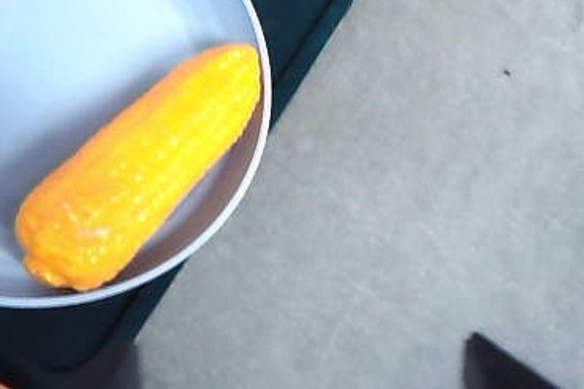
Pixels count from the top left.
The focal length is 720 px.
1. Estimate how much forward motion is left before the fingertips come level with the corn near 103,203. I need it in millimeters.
159 millimeters
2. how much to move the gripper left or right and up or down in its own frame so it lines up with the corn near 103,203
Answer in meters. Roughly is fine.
Left: 0.08 meters; down: 0.04 meters
